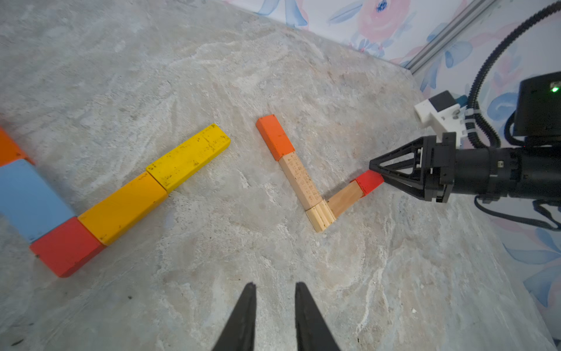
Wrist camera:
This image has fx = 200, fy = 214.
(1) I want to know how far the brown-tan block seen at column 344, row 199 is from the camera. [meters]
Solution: 0.285m
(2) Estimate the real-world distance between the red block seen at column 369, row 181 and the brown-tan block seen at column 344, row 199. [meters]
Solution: 0.067m
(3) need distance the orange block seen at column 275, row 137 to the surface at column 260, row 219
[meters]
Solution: 0.108m
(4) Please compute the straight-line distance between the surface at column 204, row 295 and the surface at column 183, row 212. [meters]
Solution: 0.077m
